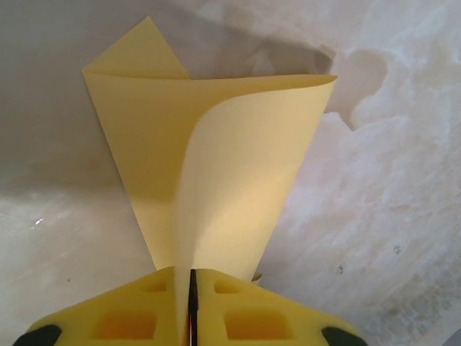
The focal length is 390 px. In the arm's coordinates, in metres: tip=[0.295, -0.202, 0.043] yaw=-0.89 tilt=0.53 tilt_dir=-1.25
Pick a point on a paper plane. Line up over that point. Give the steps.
Paper plane: pixel (214, 163)
Where the gripper would land: (147, 215)
Offset right in the picture ~ 0.021 m
Offset up in the picture ~ 0.014 m
Picture right, in the arm's axes = (cos(yaw), sin(yaw)) = (cos(-0.89), sin(-0.89)) = (0.629, -0.777)
Picture up, in the arm's axes = (-sin(yaw), cos(yaw)) = (0.777, 0.629)
Move = offset right * picture right + offset up * picture up = 0.021 * (0.629, -0.777) + 0.014 * (0.777, 0.629) = (0.024, -0.008) m
Target = tip + move = (0.295, -0.202) + (0.024, -0.008) = (0.319, -0.210) m
Distance to move = sqrt(0.024**2 + (-0.008)**2) = 0.025 m
Lined up before the move (within 0.02 m)? 0.025 >= 0.02, so no
